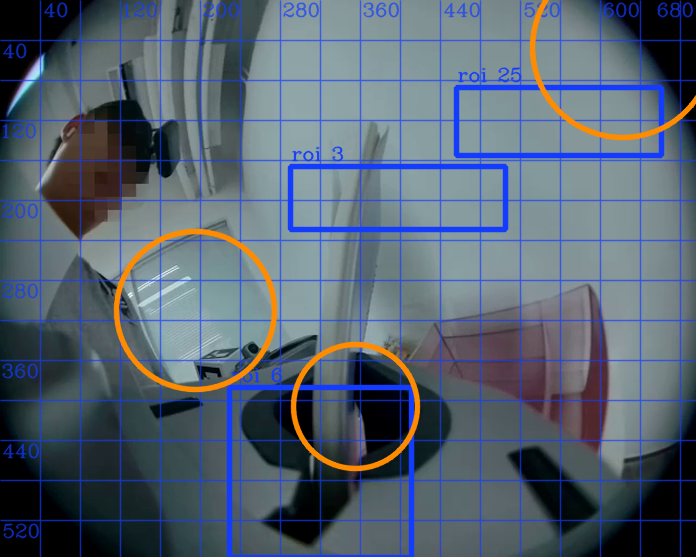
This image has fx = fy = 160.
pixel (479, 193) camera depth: 23cm
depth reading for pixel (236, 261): 119cm
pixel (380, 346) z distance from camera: 72cm
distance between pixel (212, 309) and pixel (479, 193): 156cm
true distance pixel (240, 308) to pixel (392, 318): 115cm
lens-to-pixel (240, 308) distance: 114cm
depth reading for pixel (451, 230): 30cm
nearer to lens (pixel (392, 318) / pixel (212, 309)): Pixel (392, 318)
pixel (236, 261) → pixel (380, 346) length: 124cm
